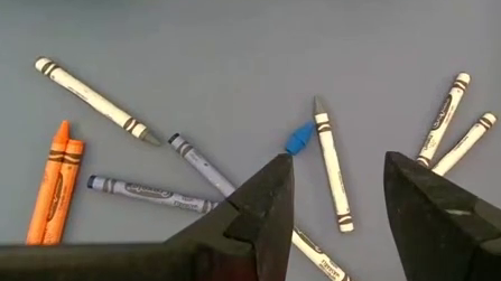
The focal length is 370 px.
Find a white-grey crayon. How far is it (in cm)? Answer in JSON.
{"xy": [339, 277], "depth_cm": 22.8}
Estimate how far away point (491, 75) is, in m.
0.265
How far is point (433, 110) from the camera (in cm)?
25.6
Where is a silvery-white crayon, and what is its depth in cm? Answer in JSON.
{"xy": [47, 66], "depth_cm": 22.2}
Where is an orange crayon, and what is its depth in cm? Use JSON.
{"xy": [52, 175], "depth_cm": 21.4}
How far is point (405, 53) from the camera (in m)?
0.259
